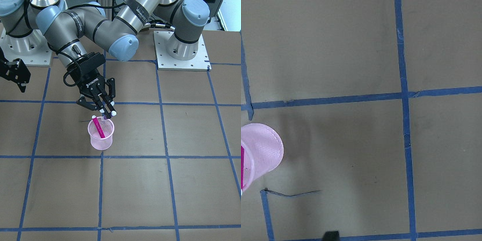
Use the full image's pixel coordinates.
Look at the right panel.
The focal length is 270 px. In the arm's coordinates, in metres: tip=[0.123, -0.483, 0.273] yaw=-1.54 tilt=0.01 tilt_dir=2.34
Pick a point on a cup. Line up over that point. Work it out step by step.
Cup: at (257, 151)
Spot straight below the gripper: (409, 153)
Offset right in the picture ≈ -0.203 m
Offset up in the picture ≈ 0.023 m
Picture right, in the arm's axes = (cos(yaw), sin(yaw)) = (cos(-1.54), sin(-1.54)) = (0.031, -1.000)
Picture up, in the arm's axes = (-sin(yaw), cos(yaw)) = (1.000, 0.031)
Move = offset right · picture right + offset up · picture up = -0.203 · (0.031, -1.000) + 0.023 · (1.000, 0.031) = (0.017, 0.204) m
Target = tip + move = (0.123, -0.483) + (0.017, 0.204) = (0.140, -0.279) m
Distance to move = √(0.017² + 0.204²) = 0.205 m
Lined up to begin with (within 0.02 m)? 0.205 ≥ 0.02, so no
